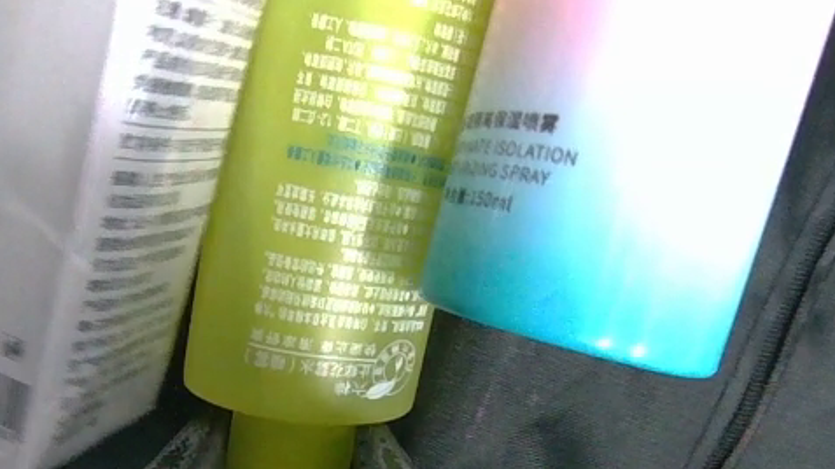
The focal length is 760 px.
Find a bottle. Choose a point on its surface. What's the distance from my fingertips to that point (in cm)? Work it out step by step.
Where the fingertips would meet: pixel (295, 422), depth ≈ 14.9 cm
Bottle: pixel (310, 315), depth ≈ 11.5 cm
Forward = object depth − fingertip depth = 11.5 − 14.9 = -3.4 cm
Right of the fingertips ≈ 0.4 cm
Down from the fingertips ≈ -2.0 cm
Distance = √(forward² + right² + down²) = √((-3.4)² + 0.4² + (-2.0)²) = 4.0 cm
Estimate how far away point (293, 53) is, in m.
0.108
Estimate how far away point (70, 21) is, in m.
0.087
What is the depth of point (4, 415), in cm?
10.3
